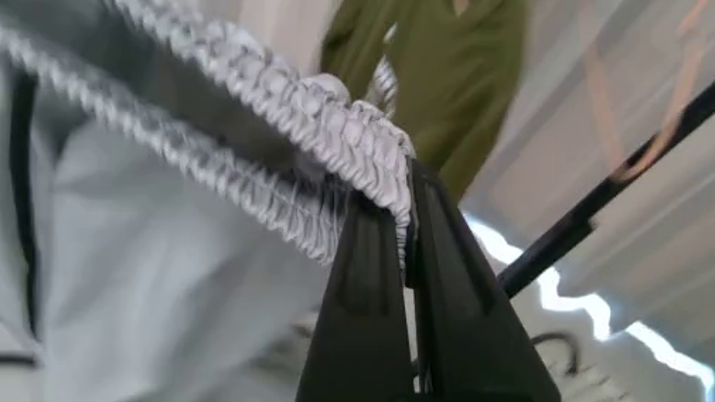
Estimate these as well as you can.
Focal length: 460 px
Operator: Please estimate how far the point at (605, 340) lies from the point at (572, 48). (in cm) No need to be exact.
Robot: 90
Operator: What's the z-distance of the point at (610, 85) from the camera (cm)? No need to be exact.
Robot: 109
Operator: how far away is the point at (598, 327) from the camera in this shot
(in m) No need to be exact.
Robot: 1.43
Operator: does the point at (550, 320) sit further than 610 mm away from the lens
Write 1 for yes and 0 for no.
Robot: 1
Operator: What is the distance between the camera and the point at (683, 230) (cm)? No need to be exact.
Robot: 123
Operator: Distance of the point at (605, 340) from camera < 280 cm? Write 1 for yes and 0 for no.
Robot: 1
